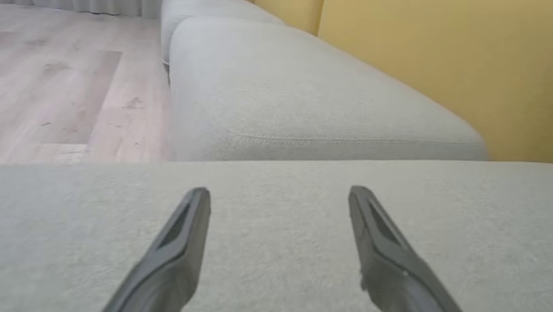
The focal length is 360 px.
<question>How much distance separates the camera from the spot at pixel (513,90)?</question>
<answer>69.0 cm.</answer>
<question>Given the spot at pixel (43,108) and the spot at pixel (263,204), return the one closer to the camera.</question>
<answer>The spot at pixel (263,204).</answer>
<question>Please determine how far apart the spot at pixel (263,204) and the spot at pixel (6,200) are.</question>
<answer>19.1 cm.</answer>
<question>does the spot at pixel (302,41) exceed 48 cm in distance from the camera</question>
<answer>Yes.</answer>
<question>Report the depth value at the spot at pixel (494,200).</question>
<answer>35.1 cm.</answer>
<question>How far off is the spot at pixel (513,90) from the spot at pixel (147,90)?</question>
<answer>138.0 cm.</answer>
